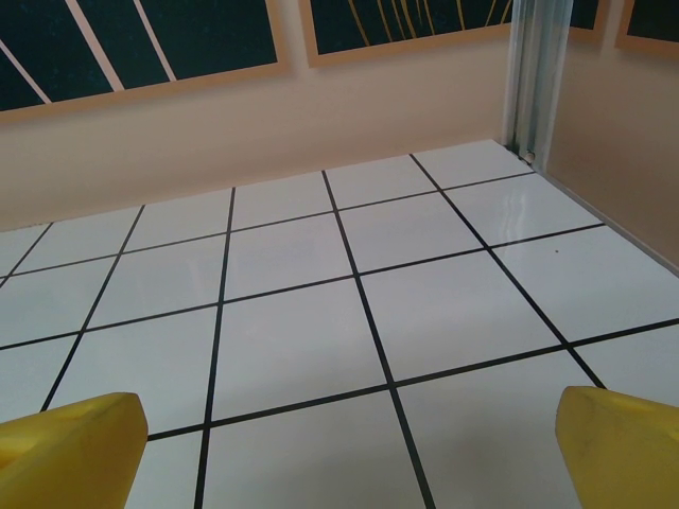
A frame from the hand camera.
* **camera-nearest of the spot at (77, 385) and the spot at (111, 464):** The spot at (111, 464).
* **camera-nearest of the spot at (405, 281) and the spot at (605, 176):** The spot at (405, 281).
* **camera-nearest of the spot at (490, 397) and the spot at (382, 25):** The spot at (490, 397).
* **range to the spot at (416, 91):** 46.8cm.
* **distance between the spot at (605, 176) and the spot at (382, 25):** 26.5cm.
